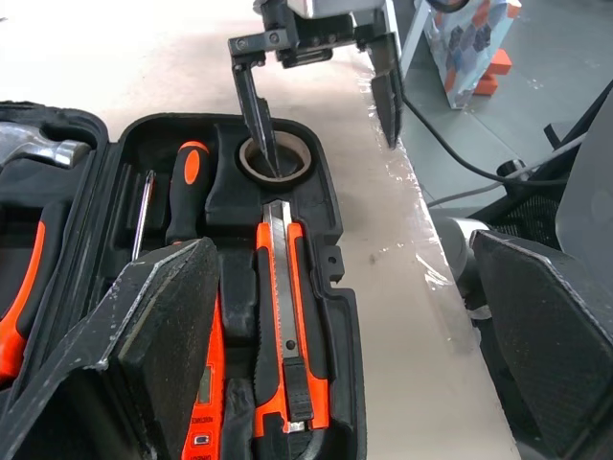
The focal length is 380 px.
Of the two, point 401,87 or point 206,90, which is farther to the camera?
point 206,90

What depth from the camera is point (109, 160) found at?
0.791 feet

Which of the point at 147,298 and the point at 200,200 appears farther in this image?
the point at 200,200

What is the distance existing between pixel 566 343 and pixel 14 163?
0.932 ft

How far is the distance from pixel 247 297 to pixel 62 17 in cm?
32.6

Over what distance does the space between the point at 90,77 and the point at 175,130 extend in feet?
0.340

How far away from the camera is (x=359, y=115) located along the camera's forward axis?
1.097 feet

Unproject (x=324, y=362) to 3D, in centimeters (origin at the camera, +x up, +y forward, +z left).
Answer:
(-6.8, 19.6, -0.9)

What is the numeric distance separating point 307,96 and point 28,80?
22.0 centimetres

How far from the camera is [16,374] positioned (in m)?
0.172

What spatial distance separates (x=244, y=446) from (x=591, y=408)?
5.87 inches

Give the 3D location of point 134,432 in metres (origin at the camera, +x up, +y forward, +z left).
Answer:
(-0.033, 0.060, 0.028)

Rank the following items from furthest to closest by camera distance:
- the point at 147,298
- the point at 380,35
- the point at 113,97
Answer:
the point at 113,97 → the point at 380,35 → the point at 147,298

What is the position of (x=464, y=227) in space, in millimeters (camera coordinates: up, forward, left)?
(3, 378, -157)

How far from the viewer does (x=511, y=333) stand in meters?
0.082

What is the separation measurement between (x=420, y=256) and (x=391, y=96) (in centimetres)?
11.1

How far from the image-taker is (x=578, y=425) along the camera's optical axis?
0.063 metres

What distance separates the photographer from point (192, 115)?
0.879 ft

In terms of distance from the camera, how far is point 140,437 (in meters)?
0.061

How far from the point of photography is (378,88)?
0.260 metres

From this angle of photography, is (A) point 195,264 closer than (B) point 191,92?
Yes

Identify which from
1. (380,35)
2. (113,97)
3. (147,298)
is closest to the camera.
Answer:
(147,298)

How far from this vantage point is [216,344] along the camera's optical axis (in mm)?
193
